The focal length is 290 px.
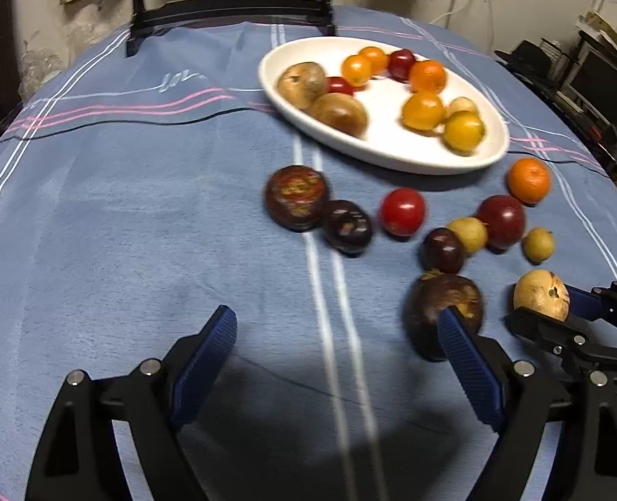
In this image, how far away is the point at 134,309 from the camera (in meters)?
0.134

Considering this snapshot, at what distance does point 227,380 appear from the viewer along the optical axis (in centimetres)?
12.4

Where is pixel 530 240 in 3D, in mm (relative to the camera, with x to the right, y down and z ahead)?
(167, -5, 174)

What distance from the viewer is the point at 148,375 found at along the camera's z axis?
71mm

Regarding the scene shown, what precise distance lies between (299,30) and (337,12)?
0.170 m

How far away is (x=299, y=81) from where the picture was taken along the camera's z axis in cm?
20.3

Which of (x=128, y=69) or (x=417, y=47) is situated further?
(x=417, y=47)

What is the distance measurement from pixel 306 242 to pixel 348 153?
0.237ft

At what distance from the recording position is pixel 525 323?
0.428 ft

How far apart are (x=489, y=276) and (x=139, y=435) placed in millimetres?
201

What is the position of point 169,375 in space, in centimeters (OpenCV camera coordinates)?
(-4.2, 3.8, 7.5)

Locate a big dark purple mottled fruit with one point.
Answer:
(443, 305)

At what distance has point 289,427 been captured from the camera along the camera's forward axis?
115mm

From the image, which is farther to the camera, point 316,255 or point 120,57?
point 120,57

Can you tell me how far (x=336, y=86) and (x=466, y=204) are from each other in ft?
0.481

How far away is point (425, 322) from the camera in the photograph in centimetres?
12.7

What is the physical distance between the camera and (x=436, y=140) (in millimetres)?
239

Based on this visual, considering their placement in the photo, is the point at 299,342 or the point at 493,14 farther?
the point at 493,14
